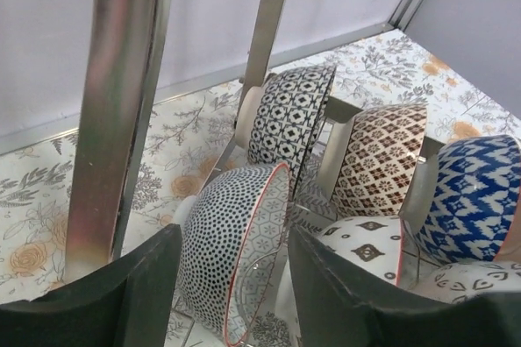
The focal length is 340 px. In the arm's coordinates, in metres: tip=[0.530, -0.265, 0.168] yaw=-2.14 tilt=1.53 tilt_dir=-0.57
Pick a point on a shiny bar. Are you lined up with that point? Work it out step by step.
Shiny bar: at (132, 3)
Going straight down, the gripper lands at: (226, 254)
Gap right in the picture ~ -0.043 m
Gap up in the picture ~ 0.017 m
Picture right, in the arm's axes = (cos(yaw), sin(yaw)) = (cos(-2.14), sin(-2.14)) = (-0.539, -0.842)
Picture up, in the arm's axes = (-sin(yaw), cos(yaw)) = (0.842, -0.539)
Move = gap right * picture right + gap up * picture up = -0.043 * (-0.539, -0.842) + 0.017 * (0.842, -0.539) = (0.037, 0.027) m
Goal = tip + move = (0.530, -0.265) + (0.037, 0.027) = (0.567, -0.238) m
Length of the move = sqrt(0.037**2 + 0.027**2) = 0.046 m
Lined up (within 0.02 m)? 0.046 >= 0.02, so no
